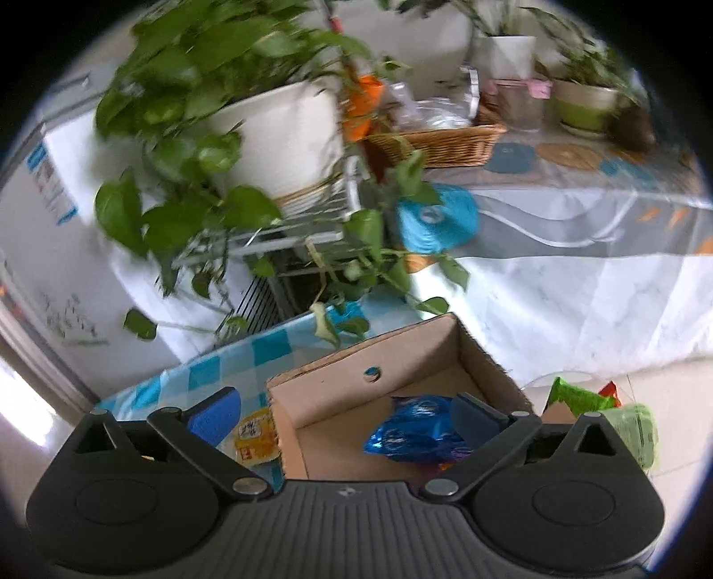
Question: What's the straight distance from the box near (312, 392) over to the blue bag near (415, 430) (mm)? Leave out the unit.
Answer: 104

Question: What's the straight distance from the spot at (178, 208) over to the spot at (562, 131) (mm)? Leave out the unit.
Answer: 656

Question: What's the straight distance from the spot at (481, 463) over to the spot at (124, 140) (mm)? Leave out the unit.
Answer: 509

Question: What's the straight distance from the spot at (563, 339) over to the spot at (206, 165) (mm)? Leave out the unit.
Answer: 564

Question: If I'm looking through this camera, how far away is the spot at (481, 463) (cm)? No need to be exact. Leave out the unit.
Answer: 6

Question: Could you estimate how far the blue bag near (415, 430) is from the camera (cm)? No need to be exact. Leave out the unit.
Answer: 24

